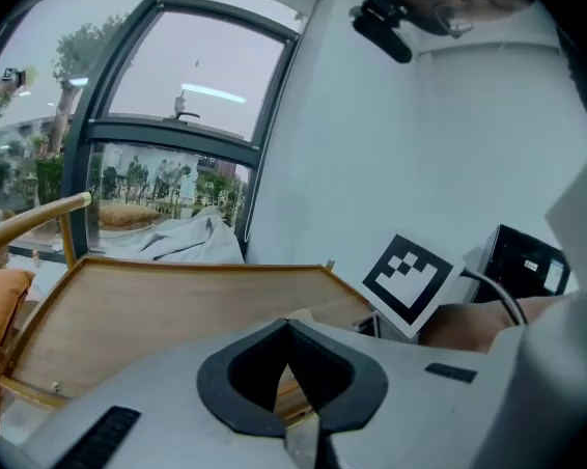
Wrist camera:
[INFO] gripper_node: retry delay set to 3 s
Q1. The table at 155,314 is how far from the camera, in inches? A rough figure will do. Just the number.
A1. 6

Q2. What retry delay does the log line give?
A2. 3 s

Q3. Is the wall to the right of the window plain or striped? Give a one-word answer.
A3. Plain

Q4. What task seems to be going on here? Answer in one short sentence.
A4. A gripper seems to be held near a wooden piece of furniture by a window, but the exact task isn't clear.

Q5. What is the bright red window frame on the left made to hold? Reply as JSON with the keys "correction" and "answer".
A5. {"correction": "The window frame is dark grey, not bright red.", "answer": "glass panes"}

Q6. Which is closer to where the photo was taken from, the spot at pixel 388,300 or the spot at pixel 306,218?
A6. spot at pixel 388,300

